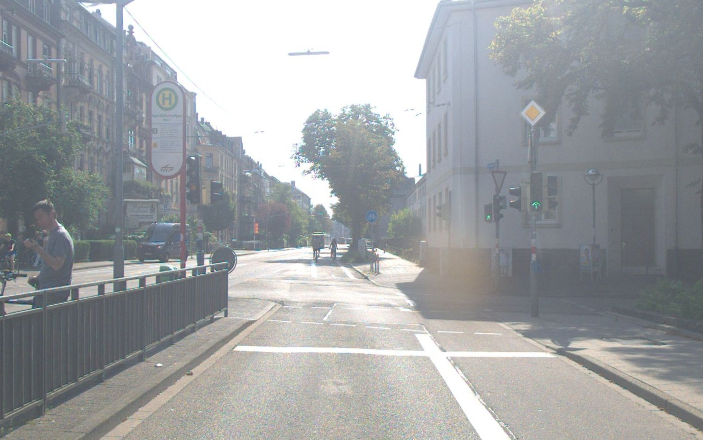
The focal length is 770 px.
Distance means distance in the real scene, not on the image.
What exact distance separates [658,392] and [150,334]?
18.8 ft

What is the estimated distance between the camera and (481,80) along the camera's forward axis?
30077mm

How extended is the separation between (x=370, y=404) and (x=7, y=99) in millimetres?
48723

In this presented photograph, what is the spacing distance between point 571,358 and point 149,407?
6243mm

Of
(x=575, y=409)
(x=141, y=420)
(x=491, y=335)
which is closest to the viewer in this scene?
(x=141, y=420)

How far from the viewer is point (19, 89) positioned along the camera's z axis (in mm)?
51463

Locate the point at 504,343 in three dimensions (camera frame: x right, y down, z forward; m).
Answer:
(2.48, 1.90, 12.37)

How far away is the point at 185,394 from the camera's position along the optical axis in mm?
7799

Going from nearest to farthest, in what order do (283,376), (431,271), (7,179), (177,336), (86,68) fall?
(283,376) → (177,336) → (431,271) → (7,179) → (86,68)

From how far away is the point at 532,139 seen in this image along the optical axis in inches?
1162

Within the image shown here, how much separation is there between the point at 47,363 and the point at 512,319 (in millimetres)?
11850

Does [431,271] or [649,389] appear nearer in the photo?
[649,389]

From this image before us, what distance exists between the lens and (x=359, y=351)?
11.1 m

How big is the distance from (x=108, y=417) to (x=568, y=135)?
67.4 ft

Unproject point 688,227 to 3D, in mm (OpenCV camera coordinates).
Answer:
(11843, 260, 26766)

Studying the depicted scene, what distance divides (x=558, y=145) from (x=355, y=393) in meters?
22.8

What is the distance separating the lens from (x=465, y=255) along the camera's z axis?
98.9 feet

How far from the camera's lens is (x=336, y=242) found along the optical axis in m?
53.0

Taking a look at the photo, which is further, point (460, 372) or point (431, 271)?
point (431, 271)

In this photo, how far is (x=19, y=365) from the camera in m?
5.68

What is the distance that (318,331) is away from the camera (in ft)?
44.2

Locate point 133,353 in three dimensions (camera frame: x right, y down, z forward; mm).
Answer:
(-2428, 1414, 8597)

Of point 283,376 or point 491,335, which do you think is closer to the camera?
point 283,376
